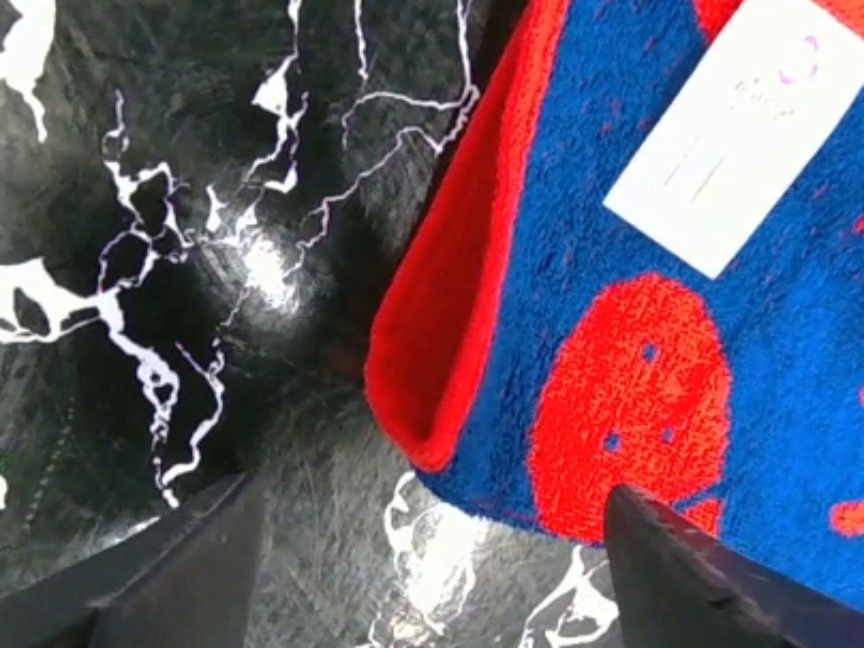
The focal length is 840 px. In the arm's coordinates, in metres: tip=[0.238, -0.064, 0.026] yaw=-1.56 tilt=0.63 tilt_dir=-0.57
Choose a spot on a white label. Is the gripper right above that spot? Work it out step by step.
White label: pixel (779, 75)
Spot straight below the gripper: (409, 474)
Error right in the image ≈ 0.070 m
Error up in the image ≈ 0.072 m
Image right, in the arm's axes = (cos(yaw), sin(yaw)) = (cos(-1.56), sin(-1.56)) = (0.011, -1.000)
Image up, in the arm's axes = (-sin(yaw), cos(yaw)) = (1.000, 0.011)
Move = error right × image right + error up × image up = 0.070 × (0.011, -1.000) + 0.072 × (1.000, 0.011) = (0.073, -0.069) m
Target = tip + move = (0.238, -0.064) + (0.073, -0.069) = (0.311, -0.133) m
Distance to move = √(0.073² + (-0.069)²) = 0.100 m
Lined up (within 0.02 m)? 0.100 ≥ 0.02, so no
